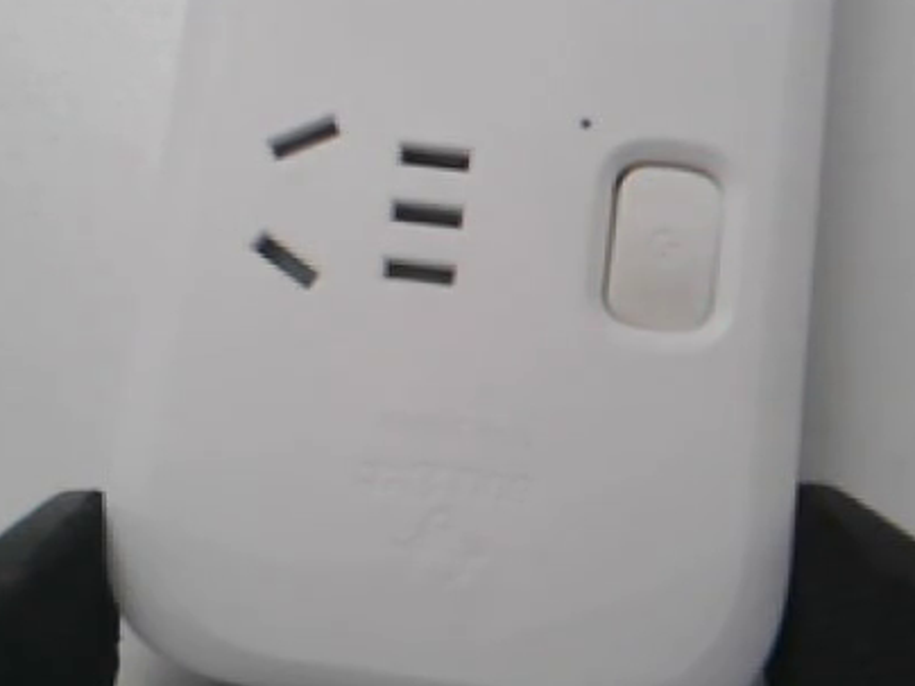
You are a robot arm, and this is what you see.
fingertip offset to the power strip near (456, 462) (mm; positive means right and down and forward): 0, -22, -7
